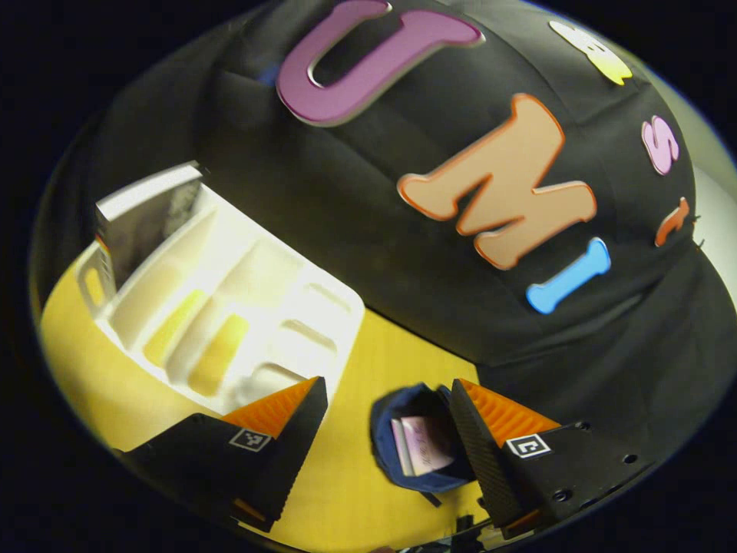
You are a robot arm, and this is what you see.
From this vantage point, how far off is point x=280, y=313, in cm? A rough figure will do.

28 cm

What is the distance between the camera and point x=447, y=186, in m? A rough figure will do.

0.36 m

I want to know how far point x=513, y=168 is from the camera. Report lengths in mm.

307 mm

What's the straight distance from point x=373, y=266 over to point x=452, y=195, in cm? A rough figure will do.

24 cm

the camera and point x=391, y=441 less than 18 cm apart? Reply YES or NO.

NO

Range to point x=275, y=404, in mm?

102 mm

